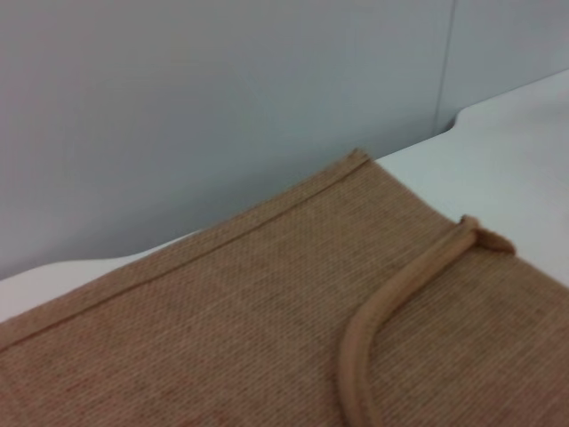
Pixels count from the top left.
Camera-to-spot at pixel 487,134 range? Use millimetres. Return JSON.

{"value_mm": 506}

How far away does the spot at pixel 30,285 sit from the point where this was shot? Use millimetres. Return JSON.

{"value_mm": 340}

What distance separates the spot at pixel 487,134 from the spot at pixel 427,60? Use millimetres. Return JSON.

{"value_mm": 92}

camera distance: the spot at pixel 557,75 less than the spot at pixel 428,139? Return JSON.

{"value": false}

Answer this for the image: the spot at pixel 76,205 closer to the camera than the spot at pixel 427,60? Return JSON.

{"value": true}

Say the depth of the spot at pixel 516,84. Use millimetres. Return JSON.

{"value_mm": 581}

